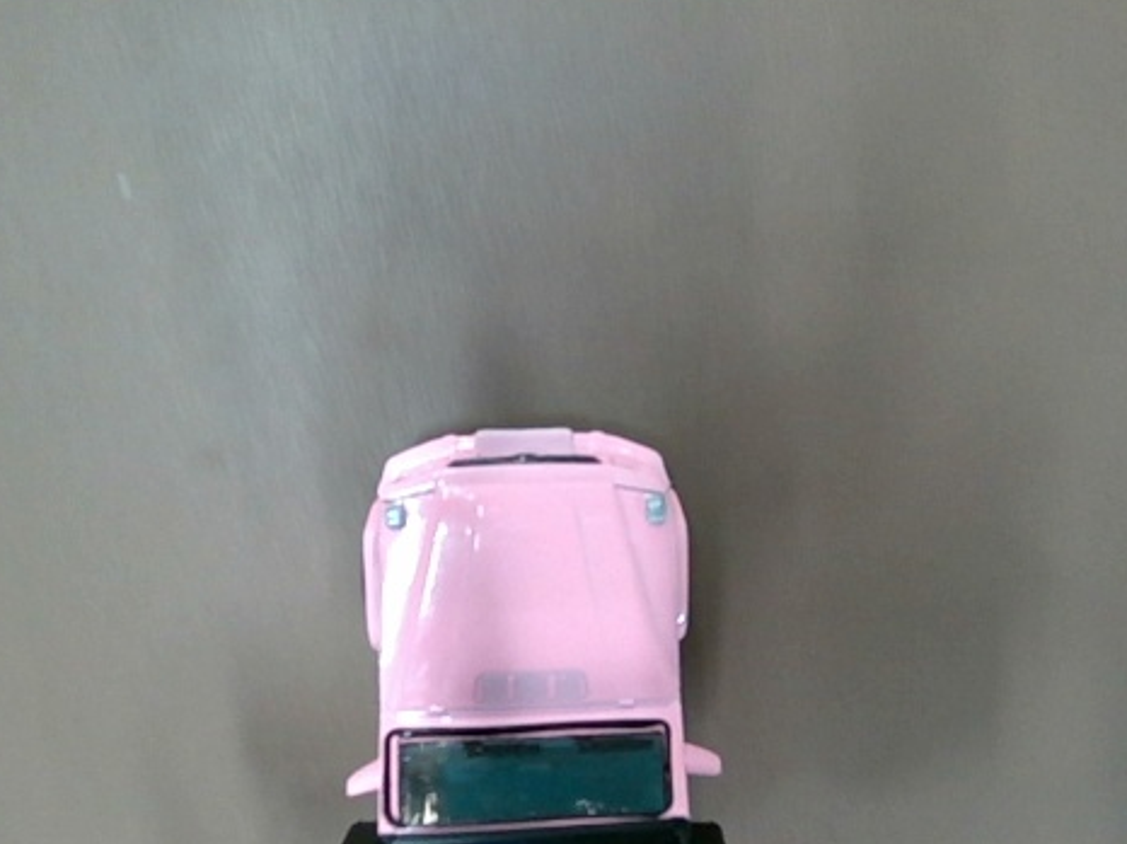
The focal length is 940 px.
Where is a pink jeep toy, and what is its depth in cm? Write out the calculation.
Location: (523, 547)
Endpoints: (514, 432), (537, 825)
Span in the image = √((537 − 514)² + (825 − 432)²) = 394 px
True span ≈ 5.6 cm
Distance = focal length × true span ÷ span in the image = 940 × 5.6 ÷ 394 = 13.4 cm
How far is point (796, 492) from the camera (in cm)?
16.6
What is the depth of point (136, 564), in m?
0.162
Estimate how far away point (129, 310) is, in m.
0.153
